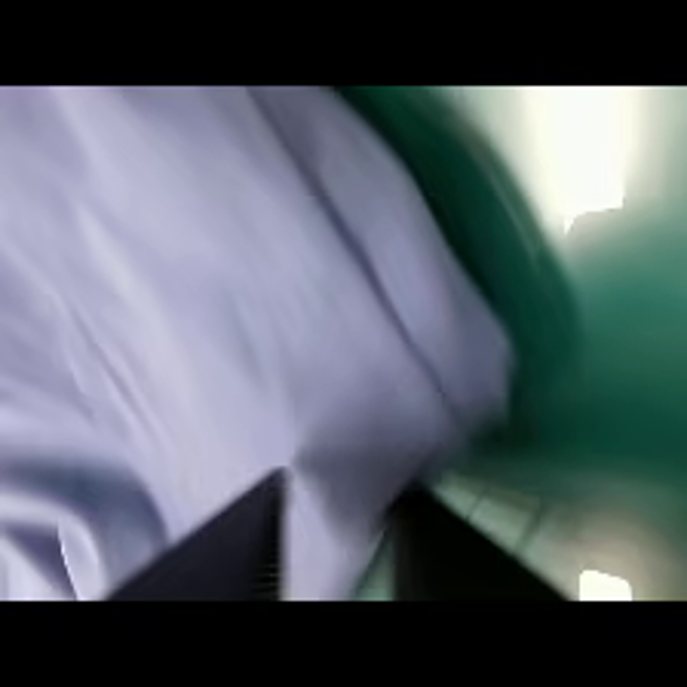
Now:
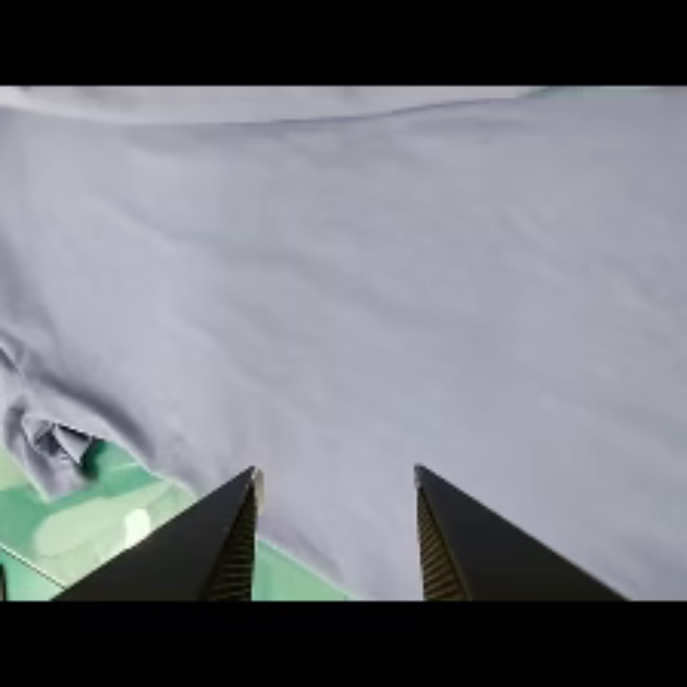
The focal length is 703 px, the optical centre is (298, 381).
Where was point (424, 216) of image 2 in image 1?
out of view
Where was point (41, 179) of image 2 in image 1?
out of view
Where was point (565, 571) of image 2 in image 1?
on the gripper
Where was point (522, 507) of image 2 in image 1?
out of view
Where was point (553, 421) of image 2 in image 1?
out of view
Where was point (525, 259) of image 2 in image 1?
out of view
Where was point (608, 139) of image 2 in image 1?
out of view
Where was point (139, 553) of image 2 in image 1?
on the gripper
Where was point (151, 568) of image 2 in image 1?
on the gripper
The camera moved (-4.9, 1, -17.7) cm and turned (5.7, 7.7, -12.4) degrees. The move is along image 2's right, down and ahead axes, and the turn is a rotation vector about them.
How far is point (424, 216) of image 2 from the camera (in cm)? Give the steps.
Same point in image 1: out of view, so can't triangulate
Depth by eye ≈ 30.2 cm
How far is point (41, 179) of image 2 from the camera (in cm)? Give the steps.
Same point in image 1: out of view, so can't triangulate
Depth by eye ≈ 43.9 cm
